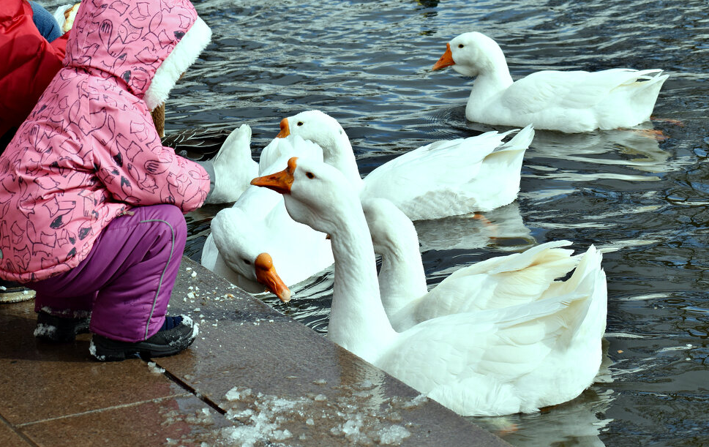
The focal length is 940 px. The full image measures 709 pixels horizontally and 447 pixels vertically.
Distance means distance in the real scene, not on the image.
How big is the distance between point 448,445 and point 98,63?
1.77m

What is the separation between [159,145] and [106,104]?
0.23m

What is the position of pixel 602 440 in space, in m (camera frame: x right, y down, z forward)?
(1.05, 0.92, 4.00)

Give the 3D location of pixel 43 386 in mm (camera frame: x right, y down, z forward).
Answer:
(-1093, 573, 3313)

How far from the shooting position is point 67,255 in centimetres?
322

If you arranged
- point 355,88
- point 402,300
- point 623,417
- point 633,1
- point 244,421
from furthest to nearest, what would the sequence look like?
point 633,1, point 355,88, point 402,300, point 623,417, point 244,421

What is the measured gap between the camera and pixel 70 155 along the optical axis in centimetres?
318

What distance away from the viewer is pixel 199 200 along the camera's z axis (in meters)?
3.48

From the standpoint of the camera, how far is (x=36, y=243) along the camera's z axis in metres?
3.20

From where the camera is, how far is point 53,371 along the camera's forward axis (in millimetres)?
3434

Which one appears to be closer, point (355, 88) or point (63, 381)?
point (63, 381)

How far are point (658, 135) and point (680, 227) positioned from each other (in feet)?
6.82

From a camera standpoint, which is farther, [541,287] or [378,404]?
[541,287]

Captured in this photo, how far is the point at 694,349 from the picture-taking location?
4710 millimetres

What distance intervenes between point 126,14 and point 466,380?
2.05 m

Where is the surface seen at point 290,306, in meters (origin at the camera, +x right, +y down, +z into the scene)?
(-0.39, 0.51, 5.77)

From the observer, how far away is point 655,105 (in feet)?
28.9

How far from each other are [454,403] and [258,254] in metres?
2.02

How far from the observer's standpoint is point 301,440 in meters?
2.96

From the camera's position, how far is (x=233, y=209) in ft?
19.8

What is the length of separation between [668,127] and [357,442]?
614 centimetres

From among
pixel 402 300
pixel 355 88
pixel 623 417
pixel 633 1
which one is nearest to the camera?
pixel 623 417

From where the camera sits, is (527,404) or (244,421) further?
(527,404)
